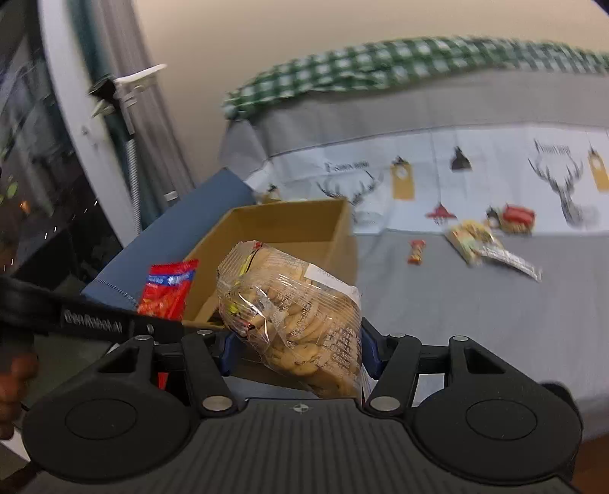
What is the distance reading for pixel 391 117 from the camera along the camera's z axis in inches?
27.27

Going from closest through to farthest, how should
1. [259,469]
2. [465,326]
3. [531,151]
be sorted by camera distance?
[259,469] → [465,326] → [531,151]

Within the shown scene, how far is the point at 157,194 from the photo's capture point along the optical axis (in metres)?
0.998

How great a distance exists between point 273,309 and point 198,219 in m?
0.585

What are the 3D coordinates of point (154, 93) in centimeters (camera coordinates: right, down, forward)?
(-64.0, -69.3, 96.6)

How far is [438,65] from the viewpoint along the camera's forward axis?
0.585 metres

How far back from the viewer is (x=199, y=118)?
3.481 feet

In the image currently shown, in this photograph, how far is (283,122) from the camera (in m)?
0.798

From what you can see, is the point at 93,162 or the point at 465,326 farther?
the point at 93,162

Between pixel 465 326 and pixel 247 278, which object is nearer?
pixel 247 278

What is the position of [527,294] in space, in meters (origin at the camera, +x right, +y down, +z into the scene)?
(0.393, 0.071, 0.380)

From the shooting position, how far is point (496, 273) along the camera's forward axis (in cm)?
44.3

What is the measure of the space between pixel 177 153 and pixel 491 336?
1.286 metres

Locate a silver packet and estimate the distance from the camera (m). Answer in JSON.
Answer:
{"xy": [510, 260], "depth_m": 0.437}

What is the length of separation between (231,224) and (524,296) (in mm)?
630

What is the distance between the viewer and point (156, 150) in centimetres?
99.4

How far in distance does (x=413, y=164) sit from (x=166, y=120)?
1.021 metres

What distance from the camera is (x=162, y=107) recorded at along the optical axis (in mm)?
1019
